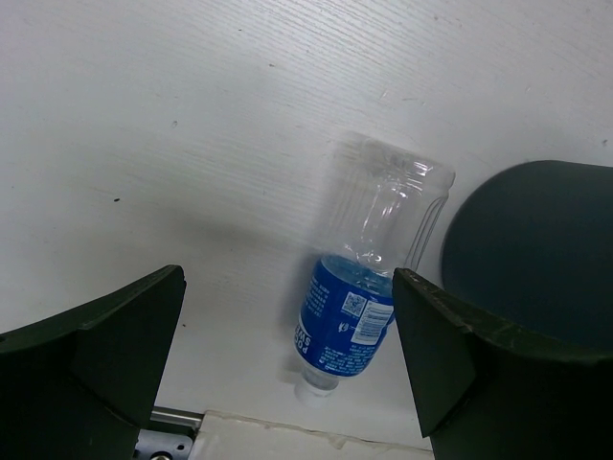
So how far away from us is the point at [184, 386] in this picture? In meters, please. Approx. 0.324m
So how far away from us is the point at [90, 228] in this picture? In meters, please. Approx. 0.266m
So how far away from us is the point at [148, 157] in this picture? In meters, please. Approx. 0.255m
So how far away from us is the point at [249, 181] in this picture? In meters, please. Approx. 0.272m
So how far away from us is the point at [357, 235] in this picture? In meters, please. Approx. 0.299m
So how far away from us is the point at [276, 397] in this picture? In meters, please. Approx. 0.343m
